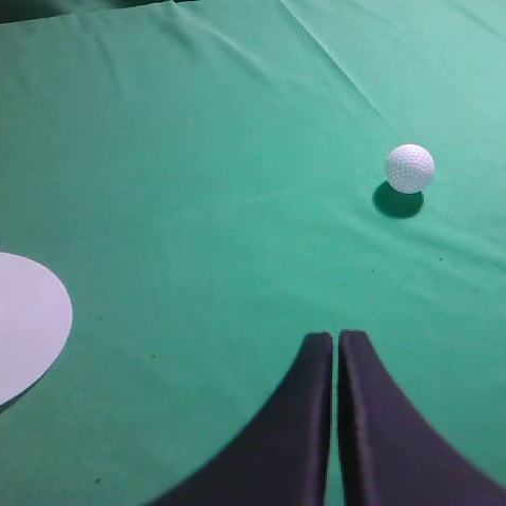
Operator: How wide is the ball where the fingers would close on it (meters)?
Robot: about 0.038 m
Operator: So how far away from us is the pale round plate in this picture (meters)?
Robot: about 0.331 m
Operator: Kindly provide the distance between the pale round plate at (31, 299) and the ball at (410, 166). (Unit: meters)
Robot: about 0.280 m
